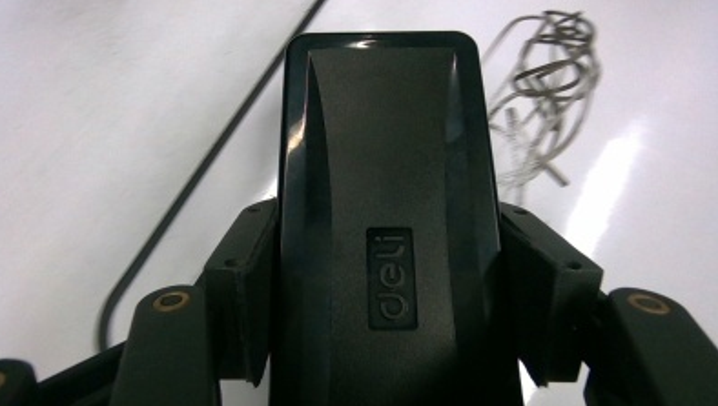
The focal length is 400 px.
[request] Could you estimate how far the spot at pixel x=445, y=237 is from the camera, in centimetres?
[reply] I'd estimate 7.9 centimetres.
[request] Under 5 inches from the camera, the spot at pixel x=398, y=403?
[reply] Yes.
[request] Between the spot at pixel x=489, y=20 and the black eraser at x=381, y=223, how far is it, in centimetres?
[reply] My estimate is 10.0 centimetres.
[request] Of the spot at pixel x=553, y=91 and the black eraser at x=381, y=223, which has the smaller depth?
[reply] The nearer one is the black eraser at x=381, y=223.
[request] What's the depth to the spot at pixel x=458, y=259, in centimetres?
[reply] 7.8 centimetres, roughly.
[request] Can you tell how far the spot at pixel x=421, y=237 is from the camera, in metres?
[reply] It's 0.078 metres away.
